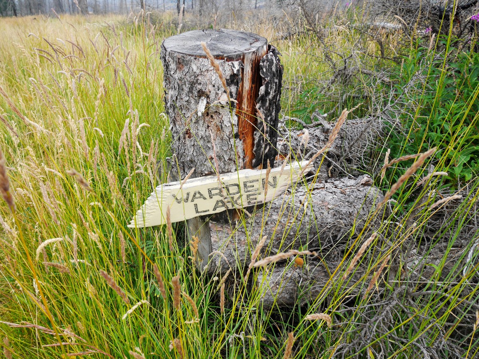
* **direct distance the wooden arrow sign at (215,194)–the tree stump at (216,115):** 190 mm
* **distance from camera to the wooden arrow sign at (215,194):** 922 mm
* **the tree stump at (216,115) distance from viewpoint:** 903 mm
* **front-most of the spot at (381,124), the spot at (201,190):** The spot at (201,190)
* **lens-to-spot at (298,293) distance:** 992 mm
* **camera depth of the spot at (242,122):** 925 mm
